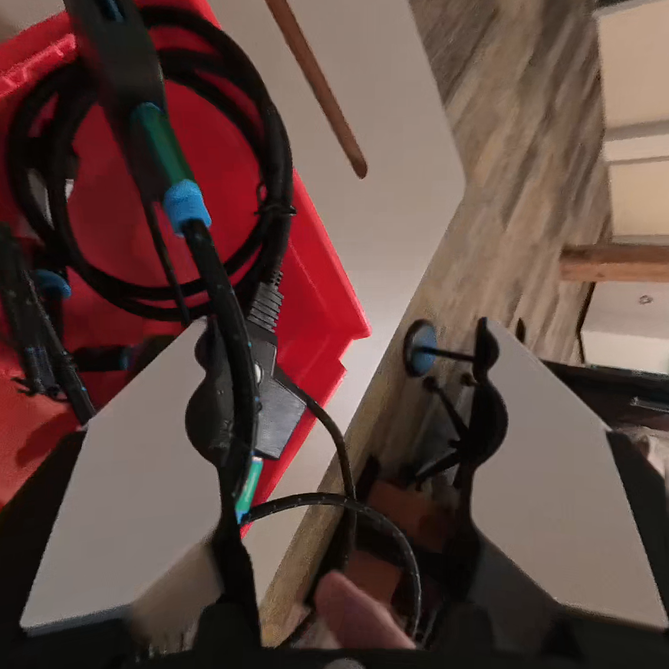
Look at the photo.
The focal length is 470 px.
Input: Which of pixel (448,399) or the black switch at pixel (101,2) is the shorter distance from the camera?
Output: I'd say the black switch at pixel (101,2).
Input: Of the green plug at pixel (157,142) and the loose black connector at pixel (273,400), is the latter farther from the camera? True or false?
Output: True
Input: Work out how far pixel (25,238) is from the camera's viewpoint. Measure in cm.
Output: Somewhere near 24.6 cm.
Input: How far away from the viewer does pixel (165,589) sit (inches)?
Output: The depth is 2.5 in.
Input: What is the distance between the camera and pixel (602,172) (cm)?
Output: 402.2 cm.
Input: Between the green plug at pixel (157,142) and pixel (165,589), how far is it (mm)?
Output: My estimate is 115 mm.
